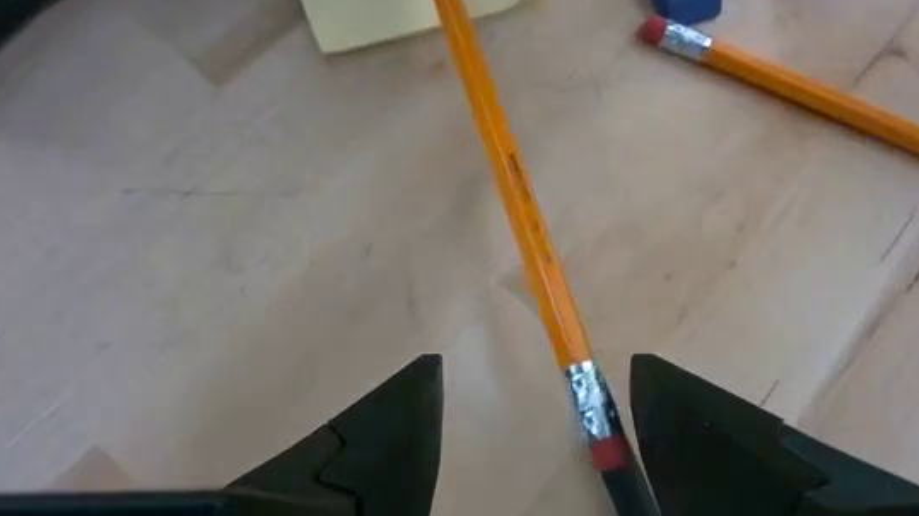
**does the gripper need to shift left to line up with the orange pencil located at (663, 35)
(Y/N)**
N.

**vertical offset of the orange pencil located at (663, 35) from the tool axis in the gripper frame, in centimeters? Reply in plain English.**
The up/down move of the end effector in its own frame that lines it up with the orange pencil located at (663, 35) is 6.9 centimeters up.

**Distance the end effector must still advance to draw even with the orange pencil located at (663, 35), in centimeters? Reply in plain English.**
Depth-wise, along the approach, the orange pencil located at (663, 35) lies in front of the fingers by 8.4 centimeters.

